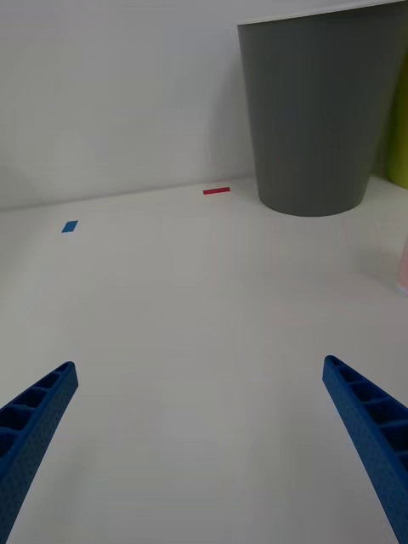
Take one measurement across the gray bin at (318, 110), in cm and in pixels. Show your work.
Actual size ≈ 23.3 cm
Opposite edges: (322, 13), (346, 211)
Size in pixels = √((346 − 322)² + (211 − 13)²) = 199 px
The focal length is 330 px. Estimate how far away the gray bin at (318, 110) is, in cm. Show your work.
Distance = focal length × actual size / size in pixels = 330 × 23.3 / 199 = 38.6 cm
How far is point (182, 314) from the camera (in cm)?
33.2
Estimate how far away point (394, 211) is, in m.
0.447
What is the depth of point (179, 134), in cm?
55.1
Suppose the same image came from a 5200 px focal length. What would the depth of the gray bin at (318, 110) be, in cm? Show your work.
Distance = focal length × actual size / size in pixels = 5200 × 23.3 / 199 = 608.8 cm
